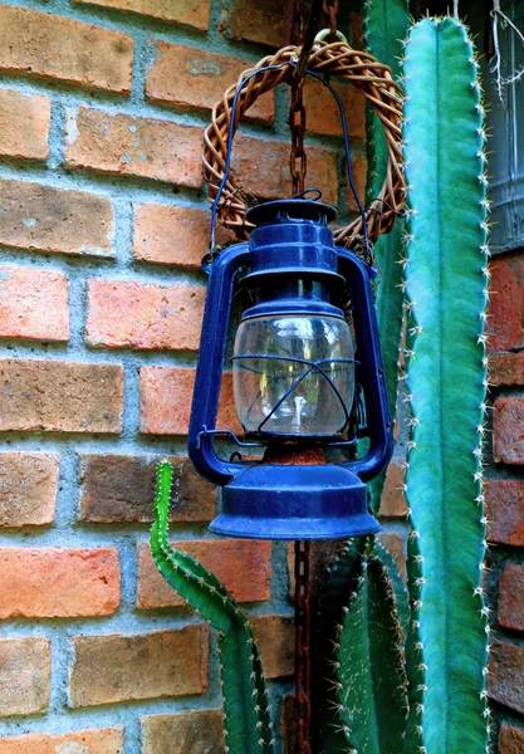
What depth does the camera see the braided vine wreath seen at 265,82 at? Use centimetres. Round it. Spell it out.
Ninety-five centimetres
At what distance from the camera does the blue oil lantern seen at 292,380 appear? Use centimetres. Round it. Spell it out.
Eighty-six centimetres
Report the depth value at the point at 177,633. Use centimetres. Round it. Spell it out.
Ninety-eight centimetres
